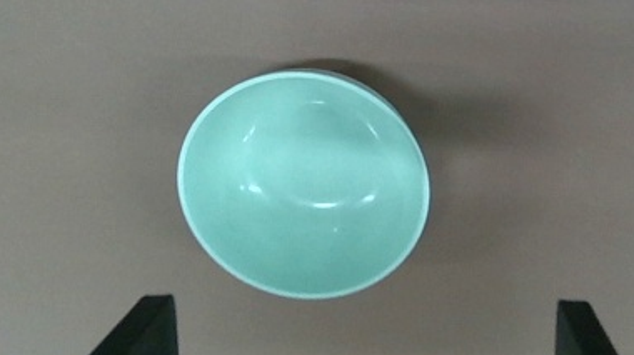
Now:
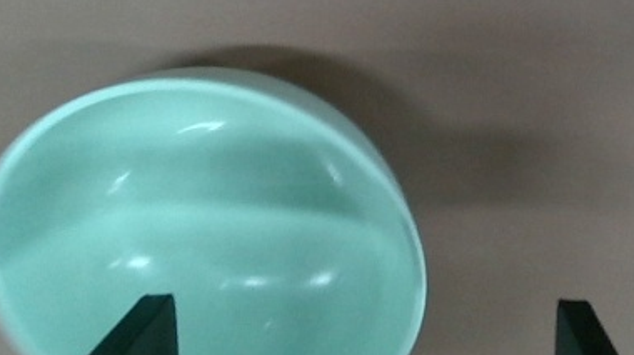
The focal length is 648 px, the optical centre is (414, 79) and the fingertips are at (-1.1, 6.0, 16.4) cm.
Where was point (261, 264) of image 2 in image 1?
[330, 191]
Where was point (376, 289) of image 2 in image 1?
[401, 202]
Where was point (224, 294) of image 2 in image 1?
[309, 208]
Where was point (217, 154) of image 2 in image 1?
[305, 122]
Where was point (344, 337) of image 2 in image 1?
[382, 232]
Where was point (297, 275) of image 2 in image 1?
[353, 198]
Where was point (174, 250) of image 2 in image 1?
[277, 182]
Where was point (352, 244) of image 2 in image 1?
[387, 178]
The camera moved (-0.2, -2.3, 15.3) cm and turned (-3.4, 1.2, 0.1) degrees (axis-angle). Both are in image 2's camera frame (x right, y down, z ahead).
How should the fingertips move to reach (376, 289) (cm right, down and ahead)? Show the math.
Same point in image 1: (401, 202)
Lens distortion: small
With the camera's turn undone = (401, 202) rotated by (3.4, -1.2, -0.1) degrees = (388, 163)
Parallax in y = 163 - 289 = -126 px
Pixels from centre = 163 - 79 = 84 px
Depth = (focal length * move down - pixels from centre * move ahead) / parallax = (648 * (-2.3) - 84 * 15.3) / (-126) = (-1490.4 - 1285.2) / (-126) = -2775.6 / (-126) = 22.0 cm
Right of the camera = (x - centre x) * depth / focal length = (376 - 414) * 22.0 / 648 = -1.3 cm
Down from the camera = (y - centre y) * depth / focal length = (289 - 79) * 22.0 / 648 = 7.1 cm
Offset = (right, down, depth) - fingertips = (-1.3, 7.1, 22.0) - (-1.1, 6.0, 16.4) = (-0.2, 1.1, 5.6) cm
Is that point where the fingertips would close? no
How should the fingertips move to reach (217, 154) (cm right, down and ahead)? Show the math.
Same point in image 1: (305, 122)
Lens distortion: small
With the camera's turn undone = (305, 122) rotated by (3.4, -1.2, -0.1) degrees = (291, 84)
Parallax in x = 291 - 217 = 74 px
Pixels from centre = 291 - 414 = -123 px
Depth = (focal length * move right - pixels from centre * move ahead) / parallax = (648 * (-0.2) - (-123) * 15.3) / 74 = (-129.6 - (-1881.9)) / 74 = 1752.3 / 74 = 23.7 cm
Right of the camera = (x - centre x) * depth / focal length = (217 - 414) * 23.7 / 648 = -7.2 cm
Down from the camera = (y - centre y) * depth / focal length = (154 - 79) * 23.7 / 648 = 2.7 cm
Offset = (right, down, depth) - fingertips = (-7.2, 2.7, 23.7) - (-1.1, 6.0, 16.4) = (-6.1, -3.3, 7.3) cm
Is that point where the fingertips would close? no
